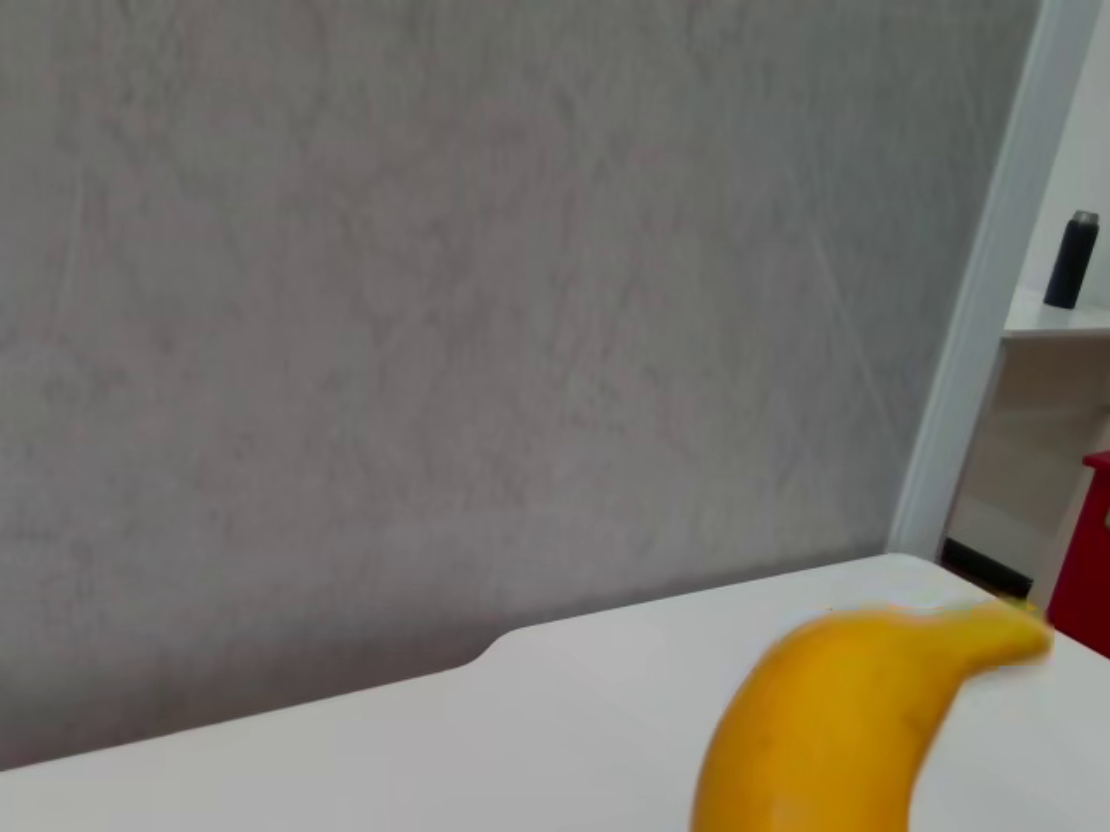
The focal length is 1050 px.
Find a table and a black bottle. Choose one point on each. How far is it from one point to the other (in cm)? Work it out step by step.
Table: at (436, 747), depth ≈ 51.2 cm
Black bottle: at (1074, 259), depth ≈ 149.2 cm
Offset across the image ≈ 88.2 cm
Depth offset = 149.2 − 51.2 = 98.0 cm
Distance = √(offset across the image² + depth offset²) = √(88.2² + 98.0²) = 131.8 cm
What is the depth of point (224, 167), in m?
0.444
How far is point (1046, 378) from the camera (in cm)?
161.0
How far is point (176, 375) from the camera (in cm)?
46.5
